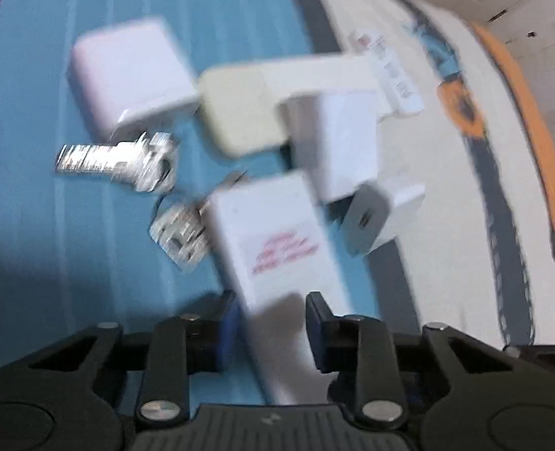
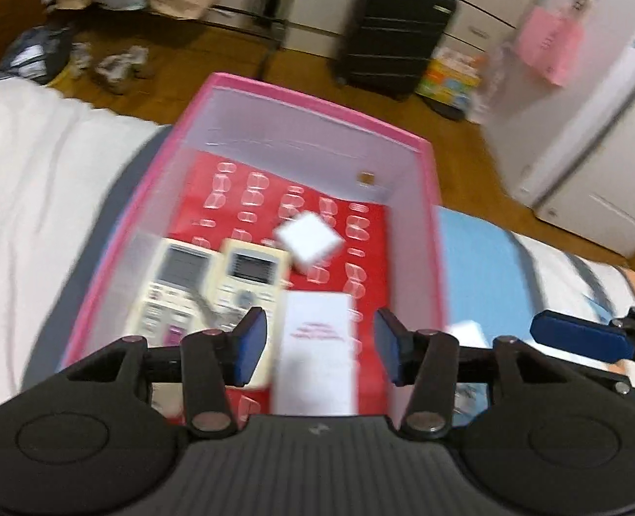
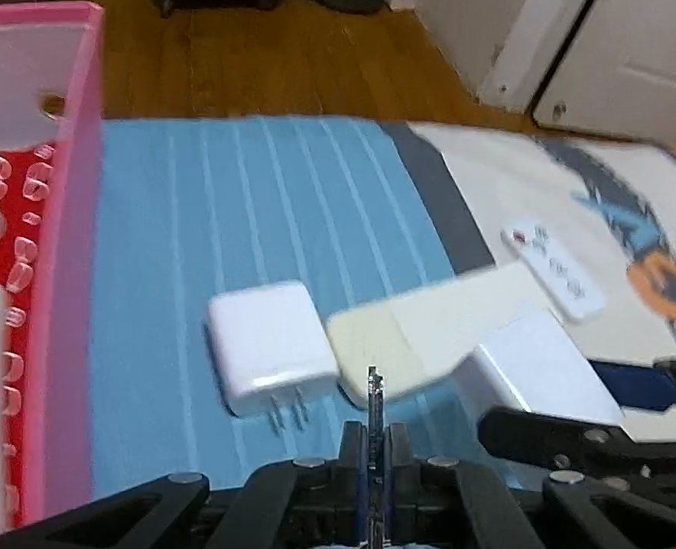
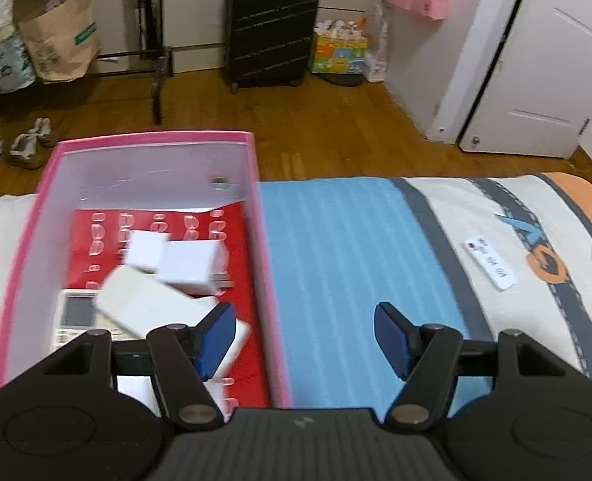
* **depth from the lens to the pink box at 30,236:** 249 millimetres
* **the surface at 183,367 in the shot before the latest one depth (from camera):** 276 millimetres
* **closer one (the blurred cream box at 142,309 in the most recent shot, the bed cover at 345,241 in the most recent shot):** the blurred cream box
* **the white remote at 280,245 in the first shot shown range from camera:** 179 millimetres
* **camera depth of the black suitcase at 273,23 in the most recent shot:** 1200 millimetres
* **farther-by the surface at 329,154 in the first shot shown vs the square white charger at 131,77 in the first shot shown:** 33 millimetres
